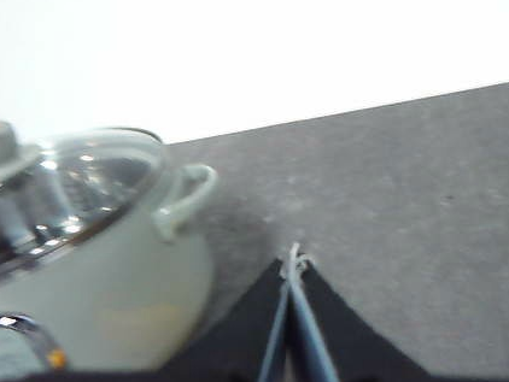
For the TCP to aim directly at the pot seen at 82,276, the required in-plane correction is 12.9 cm left and 11.2 cm down.
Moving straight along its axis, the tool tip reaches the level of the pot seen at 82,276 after 17.1 cm.
